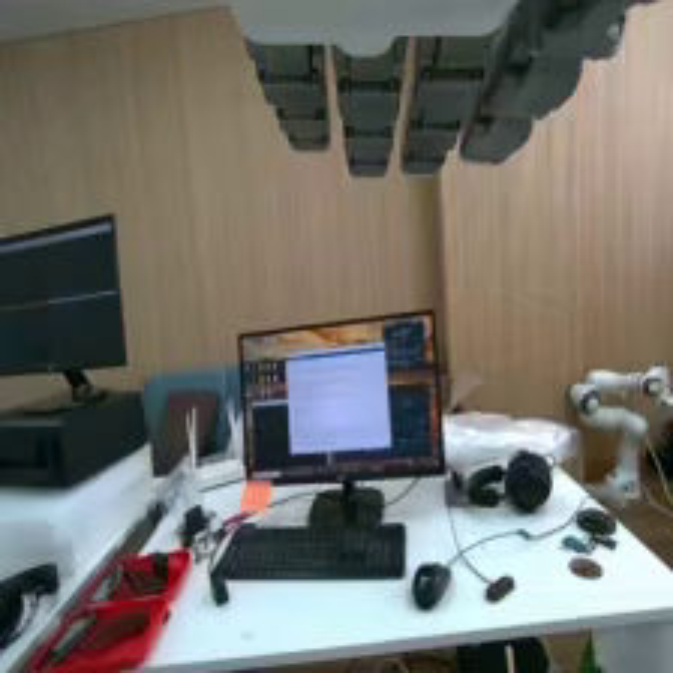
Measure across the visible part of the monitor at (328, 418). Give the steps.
Real span ≈ 53.1 cm
Opposite edges: (243, 425), (441, 410)
Apparent span = sqrt((441 - 243)^2 + (425 - 410)^2) = 199 px
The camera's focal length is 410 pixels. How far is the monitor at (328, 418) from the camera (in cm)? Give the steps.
Distance from the camera = focal length * real span / apparent span = 410 * 53.1 / 199 = 109.4 cm
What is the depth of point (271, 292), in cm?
265.0
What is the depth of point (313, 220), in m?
2.630
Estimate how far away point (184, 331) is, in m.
2.656
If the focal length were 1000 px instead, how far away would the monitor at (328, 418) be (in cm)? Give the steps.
Distance from the camera = focal length * real span / apparent span = 1000 * 53.1 / 199 = 266.8 cm
